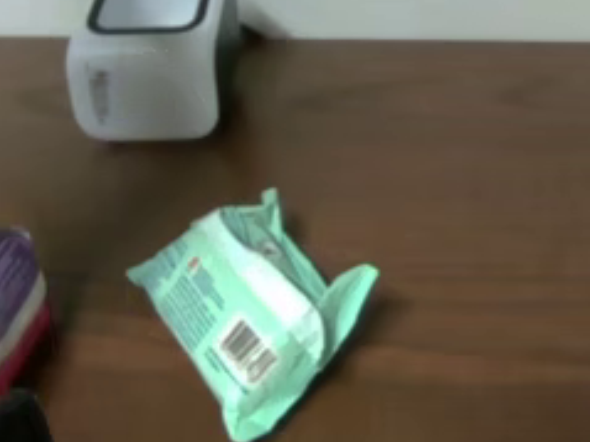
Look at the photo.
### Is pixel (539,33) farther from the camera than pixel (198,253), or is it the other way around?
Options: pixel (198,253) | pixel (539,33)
pixel (539,33)

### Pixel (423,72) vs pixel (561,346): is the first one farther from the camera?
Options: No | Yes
Yes

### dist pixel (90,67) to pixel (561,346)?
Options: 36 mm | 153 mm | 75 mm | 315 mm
315 mm

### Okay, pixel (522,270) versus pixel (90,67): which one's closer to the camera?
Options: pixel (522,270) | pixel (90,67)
pixel (522,270)

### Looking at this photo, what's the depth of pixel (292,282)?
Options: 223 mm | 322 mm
322 mm

